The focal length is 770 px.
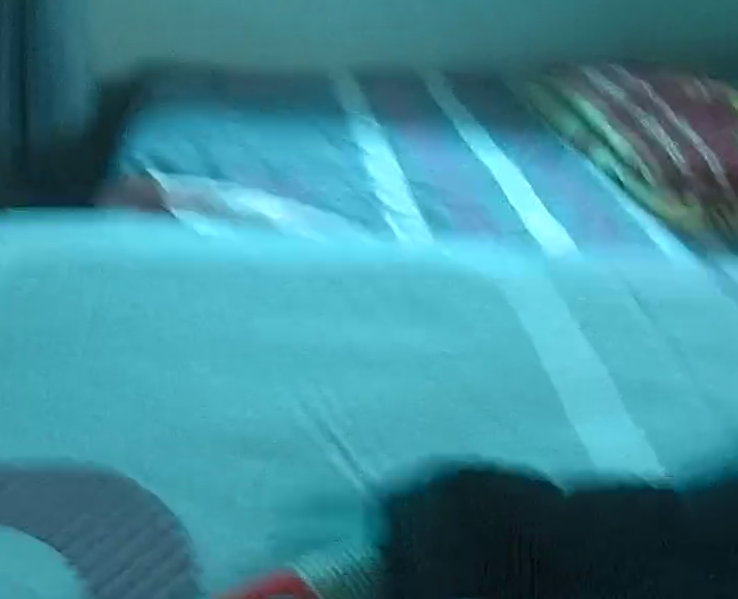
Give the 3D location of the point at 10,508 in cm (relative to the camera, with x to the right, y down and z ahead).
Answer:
(-8.8, 4.8, 16.9)

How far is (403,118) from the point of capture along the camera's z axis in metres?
1.440

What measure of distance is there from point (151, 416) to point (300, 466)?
1.76 inches

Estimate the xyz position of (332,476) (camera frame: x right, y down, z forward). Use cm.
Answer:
(-0.9, 4.6, 19.6)

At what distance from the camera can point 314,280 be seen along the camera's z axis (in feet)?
0.920

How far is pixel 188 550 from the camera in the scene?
0.546 ft

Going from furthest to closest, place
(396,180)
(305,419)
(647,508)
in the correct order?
1. (396,180)
2. (305,419)
3. (647,508)

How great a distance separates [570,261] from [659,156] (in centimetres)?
95.9

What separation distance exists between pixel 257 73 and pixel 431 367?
1.454m

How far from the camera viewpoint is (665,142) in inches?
47.14

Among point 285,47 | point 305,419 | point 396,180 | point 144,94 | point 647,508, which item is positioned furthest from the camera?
point 285,47

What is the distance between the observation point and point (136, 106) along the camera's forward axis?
1346 mm

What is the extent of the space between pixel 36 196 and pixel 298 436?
1.478 m

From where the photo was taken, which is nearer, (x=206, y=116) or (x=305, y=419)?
(x=305, y=419)

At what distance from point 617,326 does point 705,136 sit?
3.604ft

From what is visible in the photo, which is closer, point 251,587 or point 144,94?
point 251,587

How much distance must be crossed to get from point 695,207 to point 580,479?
1.077m

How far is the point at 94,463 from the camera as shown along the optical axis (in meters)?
0.187

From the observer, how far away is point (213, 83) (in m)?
1.502

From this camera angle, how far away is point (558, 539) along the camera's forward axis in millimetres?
169

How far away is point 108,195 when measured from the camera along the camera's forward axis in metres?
0.978

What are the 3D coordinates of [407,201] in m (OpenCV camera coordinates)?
(0.054, -0.141, 1.094)

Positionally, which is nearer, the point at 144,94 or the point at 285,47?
the point at 144,94
